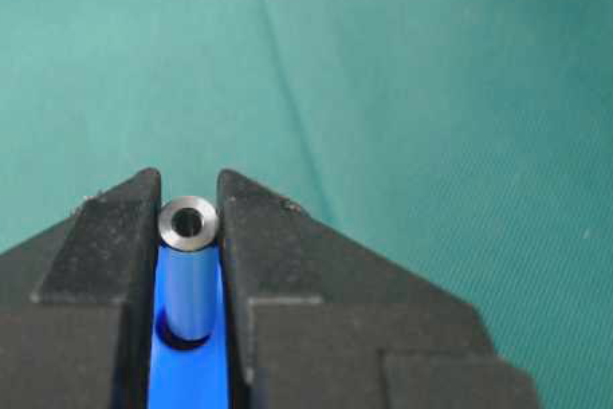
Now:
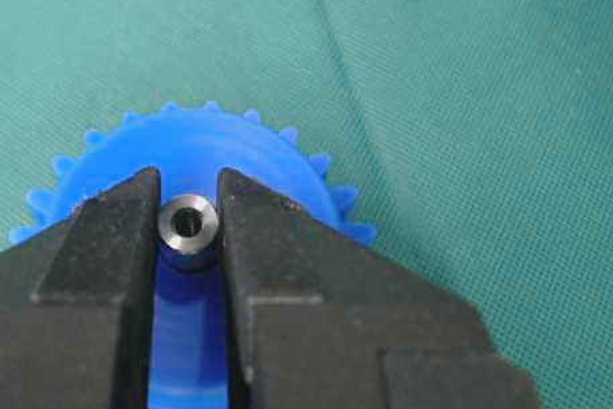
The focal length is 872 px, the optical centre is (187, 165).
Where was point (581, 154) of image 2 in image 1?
[522, 253]
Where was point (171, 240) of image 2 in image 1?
moved
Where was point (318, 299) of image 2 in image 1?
on the gripper
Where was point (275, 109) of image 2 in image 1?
hidden
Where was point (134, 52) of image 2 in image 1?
[134, 163]
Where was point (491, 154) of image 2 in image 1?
[444, 253]
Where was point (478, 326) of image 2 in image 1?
on the gripper
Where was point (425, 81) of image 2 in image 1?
[387, 188]
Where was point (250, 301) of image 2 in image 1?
on the gripper
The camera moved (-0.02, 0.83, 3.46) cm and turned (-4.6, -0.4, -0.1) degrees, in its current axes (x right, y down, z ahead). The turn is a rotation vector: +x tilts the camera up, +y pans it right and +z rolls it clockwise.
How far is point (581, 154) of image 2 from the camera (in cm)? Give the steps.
In image 1: (522, 253)
Lens distortion: small
Corrected for the turn = (522, 253) rotated by (4.6, 0.4, 0.1) degrees = (527, 183)
Parallax in x = 527 - 581 = -54 px
Pixels from centre = 527 - 187 = 340 px
Depth = (focal length * move right - pixels from centre * move ahead) / parallax = (872 * (-0.02) - 340 * 3.46) / (-54) = (-17.44 - 1176.4) / (-54) = -1193.84 / (-54) = 22.1 cm
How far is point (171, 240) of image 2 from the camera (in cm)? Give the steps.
In image 1: it moved, so can't triangulate
Depth ~ 14.4 cm
